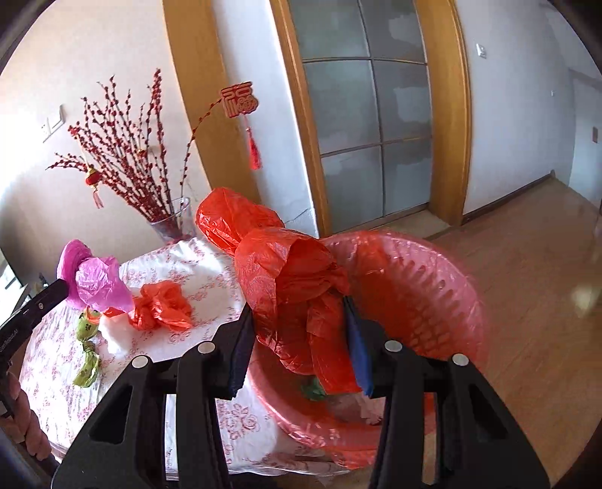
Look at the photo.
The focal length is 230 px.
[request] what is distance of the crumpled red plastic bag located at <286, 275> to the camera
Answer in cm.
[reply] 10.4
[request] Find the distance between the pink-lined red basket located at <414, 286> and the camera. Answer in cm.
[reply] 32.6
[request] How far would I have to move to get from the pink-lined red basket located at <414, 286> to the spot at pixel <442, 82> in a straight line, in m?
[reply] 1.356
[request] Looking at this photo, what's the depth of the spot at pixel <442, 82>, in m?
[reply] 0.921
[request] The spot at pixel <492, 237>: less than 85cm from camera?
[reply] Nope.
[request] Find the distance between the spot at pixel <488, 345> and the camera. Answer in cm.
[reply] 15.9
